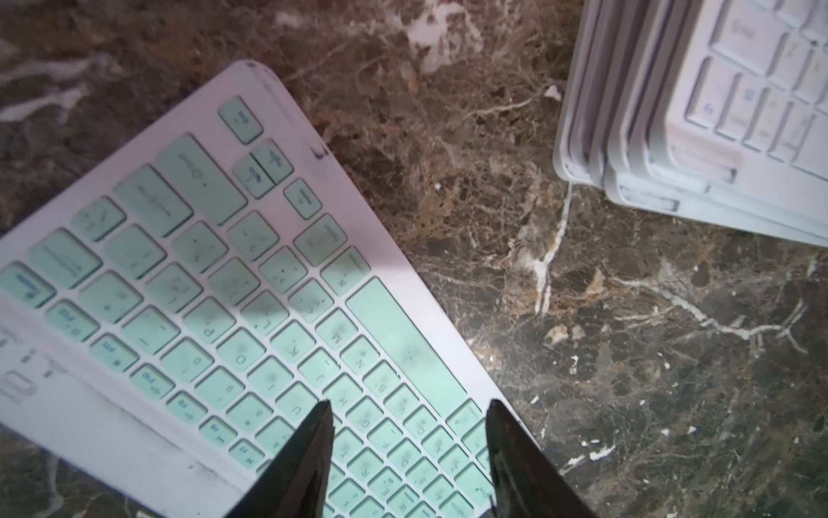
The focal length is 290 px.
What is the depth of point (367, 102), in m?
0.120
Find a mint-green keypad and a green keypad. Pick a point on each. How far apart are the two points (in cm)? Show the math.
Mint-green keypad: pixel (99, 216), depth ≈ 10.5 cm
Green keypad: pixel (251, 236), depth ≈ 11.9 cm
Offset across the image ≈ 4.8 cm
Depth offset = 11.9 - 10.5 = 1.4 cm
Distance = √(offset across the image² + depth offset²) = √(4.8² + 1.4²) = 5.0 cm
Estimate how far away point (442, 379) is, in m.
0.154
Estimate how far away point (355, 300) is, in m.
0.134
